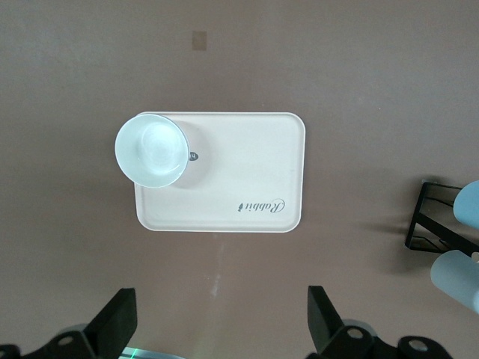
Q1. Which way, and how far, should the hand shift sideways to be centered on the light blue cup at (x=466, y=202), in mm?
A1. right: 349 mm

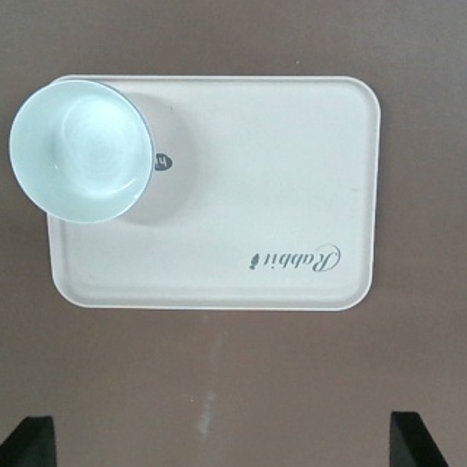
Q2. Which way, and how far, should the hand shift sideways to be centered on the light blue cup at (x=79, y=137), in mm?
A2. left: 151 mm

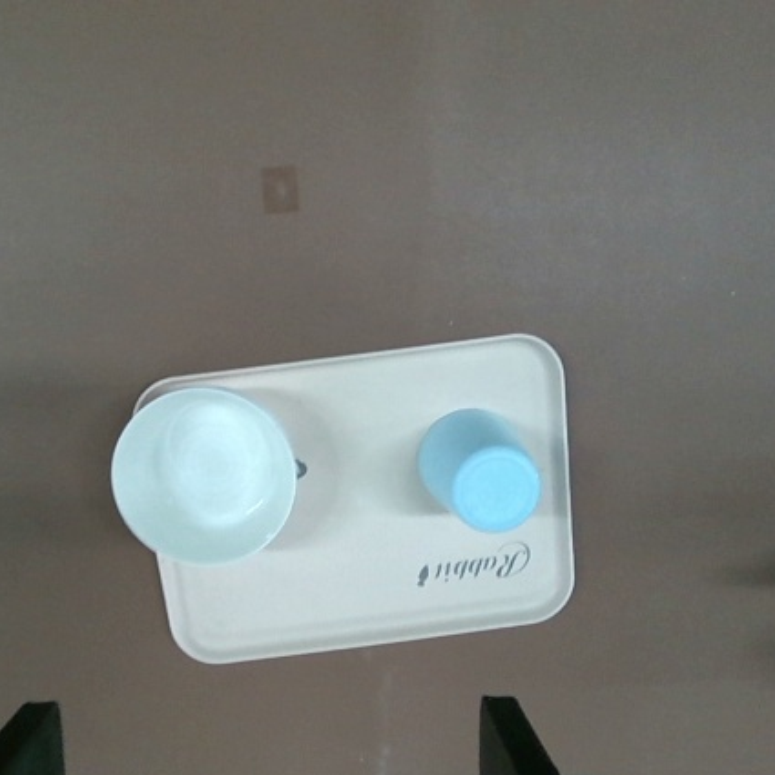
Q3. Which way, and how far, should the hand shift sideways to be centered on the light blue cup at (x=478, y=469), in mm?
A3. right: 106 mm

